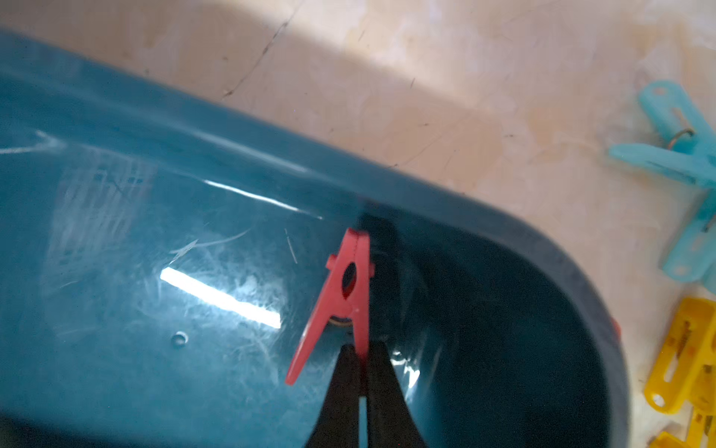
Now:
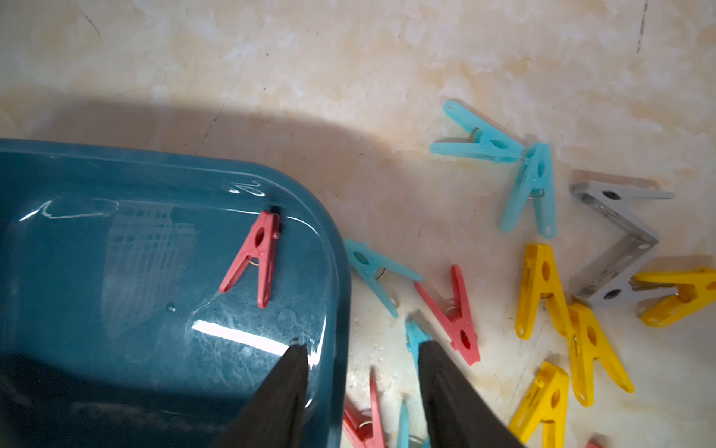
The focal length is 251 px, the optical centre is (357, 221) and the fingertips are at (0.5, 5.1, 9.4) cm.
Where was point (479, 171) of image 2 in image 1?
[656, 192]
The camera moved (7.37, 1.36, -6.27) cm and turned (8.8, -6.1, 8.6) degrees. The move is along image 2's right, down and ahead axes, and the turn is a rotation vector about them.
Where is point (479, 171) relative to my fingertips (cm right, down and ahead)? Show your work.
Match in image 1: (656, 192)
Lens distortion: small
Corrected for the turn = (656, 192) rotated by (-8.8, 6.1, -8.6) degrees = (716, 177)
Parallax in x = 716 - 479 = 237 px
Pixels from centre = 716 - 357 = 359 px
Depth = (focal length * move right - pixels from centre * move ahead) / parallax = (251 * 7.37 - 359 * (-6.27)) / 237 = (1849.87 - (-2250.93)) / 237 = 4100.8 / 237 = 17.3 cm
Right of the camera ~ 8.4 cm
Down from the camera ~ -3.2 cm
From the fingertips = (right, down, depth) - fingertips = (8.4, -3.2, 17.3) - (0.5, 5.1, 9.4) = (7.9, -8.3, 7.9) cm
Would the fingertips close on that exact spot? no
